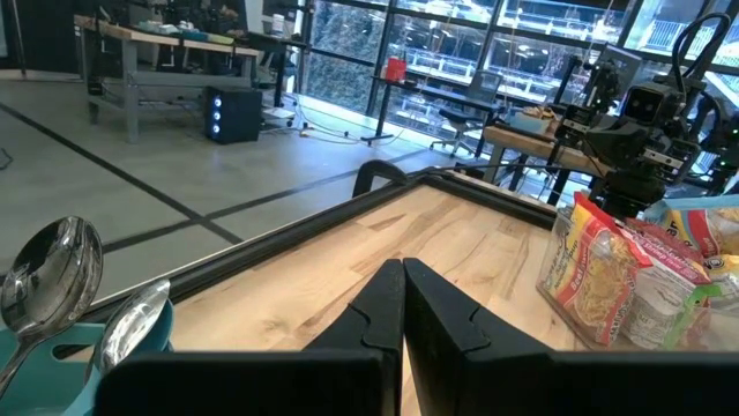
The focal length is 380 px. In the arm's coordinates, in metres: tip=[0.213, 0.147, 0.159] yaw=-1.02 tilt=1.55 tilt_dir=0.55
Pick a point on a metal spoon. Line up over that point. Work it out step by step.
Metal spoon: pixel (52, 279)
Where the gripper would land: below the picture
Gap right in the picture ≈ -0.172 m
Gap up in the picture ≈ 0.079 m
Picture right, in the arm's axes = (cos(yaw), sin(yaw)) = (cos(-1.02), sin(-1.02)) = (0.523, -0.852)
Picture up, in the arm's axes = (-sin(yaw), cos(yaw)) = (0.852, 0.523)
Move = gap right · picture right + gap up · picture up = -0.172 · (0.523, -0.852) + 0.079 · (0.852, 0.523) = (-0.023, 0.188) m
Target = tip + move = (0.213, 0.147) + (-0.023, 0.188) = (0.190, 0.335) m
Length of the move = √((-0.023)² + 0.188²) = 0.189 m
Lined up before the move (within 0.02 m)? 0.189 ≥ 0.02, so no
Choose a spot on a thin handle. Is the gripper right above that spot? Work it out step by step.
Thin handle: pixel (24, 348)
Where the gripper would land: below the picture
Gap right in the picture ≈ -0.169 m
Gap up in the picture ≈ 0.053 m
Picture right, in the arm's axes = (cos(yaw), sin(yaw)) = (cos(-1.02), sin(-1.02)) = (0.523, -0.852)
Picture up, in the arm's axes = (-sin(yaw), cos(yaw)) = (0.852, 0.523)
Move = gap right · picture right + gap up · picture up = -0.169 · (0.523, -0.852) + 0.053 · (0.852, 0.523) = (-0.043, 0.172) m
Target = tip + move = (0.213, 0.147) + (-0.043, 0.172) = (0.170, 0.319) m
Length of the move = √((-0.043)² + 0.172²) = 0.177 m
Lined up (within 0.02 m)? 0.177 ≥ 0.02, so no
